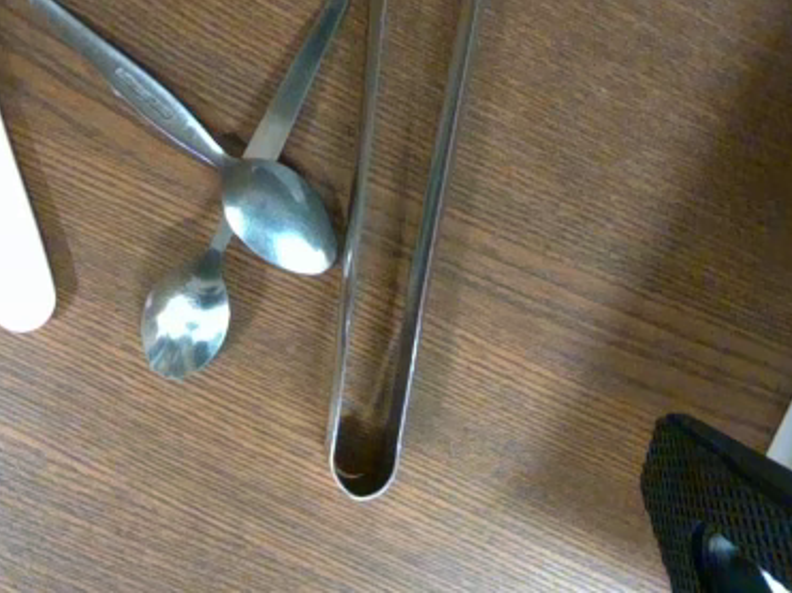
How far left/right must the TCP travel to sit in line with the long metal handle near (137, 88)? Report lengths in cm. 6.0 centimeters left.
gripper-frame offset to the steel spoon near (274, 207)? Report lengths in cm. 1.4 centimeters left, 2.4 centimeters down, 12.7 centimeters forward.
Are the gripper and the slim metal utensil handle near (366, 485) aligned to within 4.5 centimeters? No.
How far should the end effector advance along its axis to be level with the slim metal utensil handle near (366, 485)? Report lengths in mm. 95 millimeters.
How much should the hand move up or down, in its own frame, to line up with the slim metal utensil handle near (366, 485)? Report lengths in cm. 11.0 centimeters down.
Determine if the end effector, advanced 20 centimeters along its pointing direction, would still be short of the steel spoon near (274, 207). No.
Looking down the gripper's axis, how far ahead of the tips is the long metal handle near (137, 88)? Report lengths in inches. 6.0 inches.
